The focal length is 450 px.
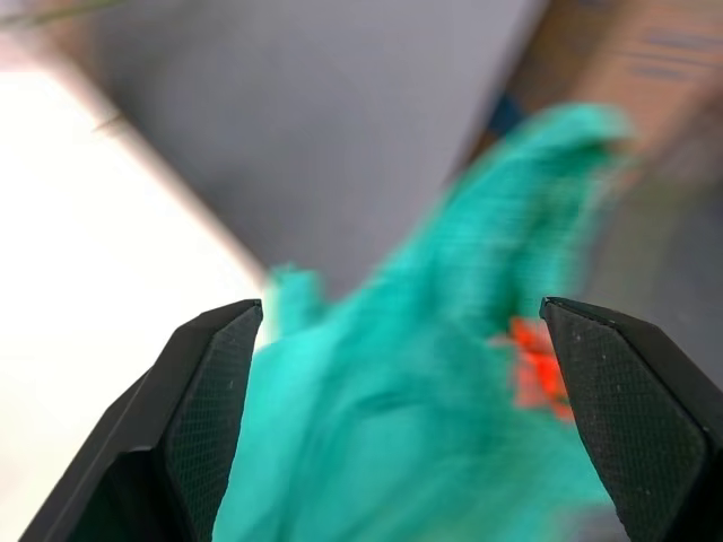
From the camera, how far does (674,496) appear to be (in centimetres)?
6.3

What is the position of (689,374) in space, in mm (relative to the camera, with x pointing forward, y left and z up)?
(68, -51, -16)

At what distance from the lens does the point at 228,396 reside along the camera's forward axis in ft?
0.271

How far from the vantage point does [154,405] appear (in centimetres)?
6.4

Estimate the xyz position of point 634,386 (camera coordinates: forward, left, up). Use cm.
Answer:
(7.3, -4.6, -1.9)

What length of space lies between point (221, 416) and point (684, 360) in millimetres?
77

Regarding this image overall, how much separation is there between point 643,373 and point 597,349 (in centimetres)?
1.4

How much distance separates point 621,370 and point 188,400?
0.233ft

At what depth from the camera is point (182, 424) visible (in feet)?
0.207

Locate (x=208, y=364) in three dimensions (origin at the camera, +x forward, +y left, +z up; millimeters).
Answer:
(72, 24, -15)

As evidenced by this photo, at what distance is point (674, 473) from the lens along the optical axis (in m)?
0.064

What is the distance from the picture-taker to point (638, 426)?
0.236ft

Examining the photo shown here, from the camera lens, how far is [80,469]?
58 millimetres

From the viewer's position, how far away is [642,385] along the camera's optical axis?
0.233ft

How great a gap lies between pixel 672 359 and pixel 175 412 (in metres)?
0.077

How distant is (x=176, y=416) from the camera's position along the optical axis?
0.063 metres
